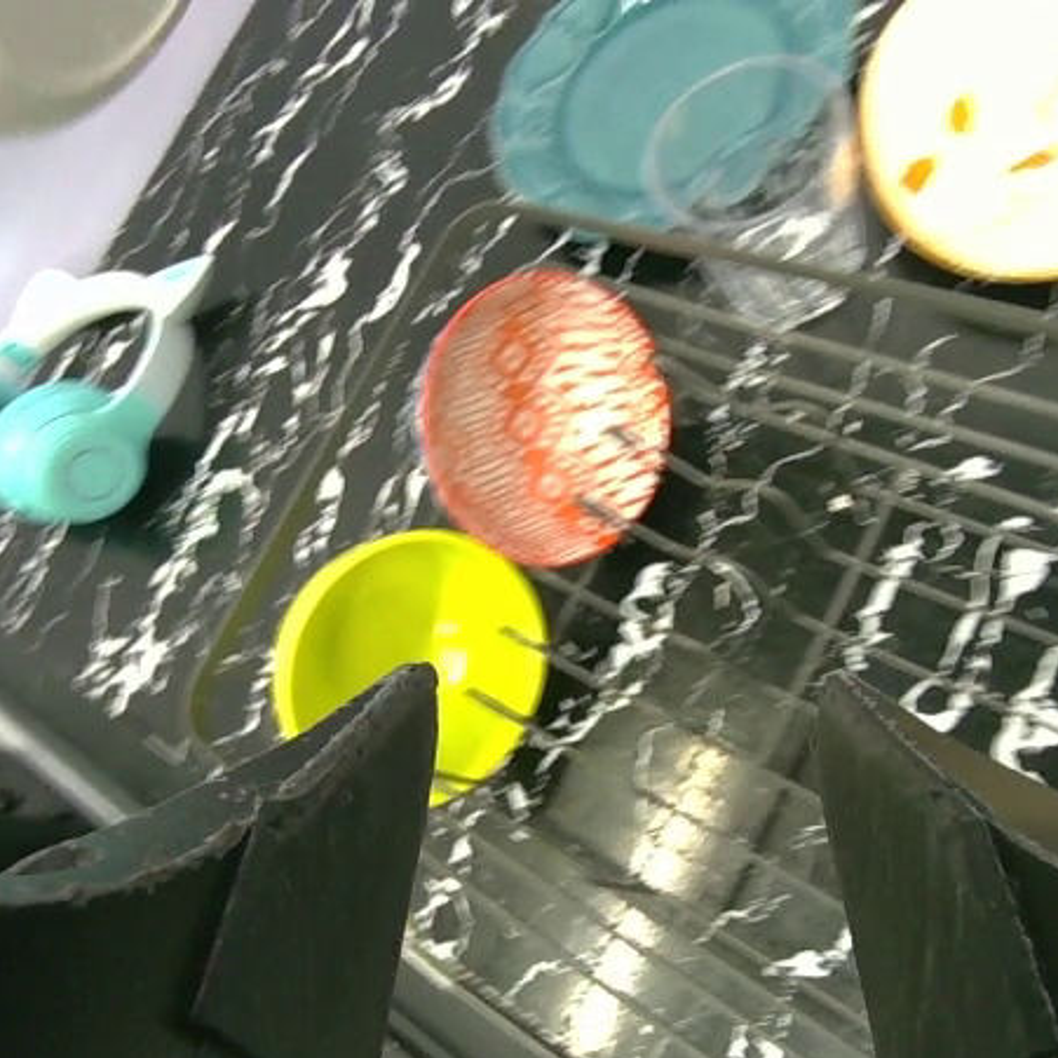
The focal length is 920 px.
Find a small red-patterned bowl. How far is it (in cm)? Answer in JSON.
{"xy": [540, 397], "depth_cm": 41.6}
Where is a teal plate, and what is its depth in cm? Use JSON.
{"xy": [587, 92], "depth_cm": 52.6}
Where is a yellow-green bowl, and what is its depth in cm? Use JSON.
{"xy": [416, 597], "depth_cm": 37.6}
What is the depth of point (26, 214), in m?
0.652
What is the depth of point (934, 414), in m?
0.397
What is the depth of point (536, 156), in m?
0.511
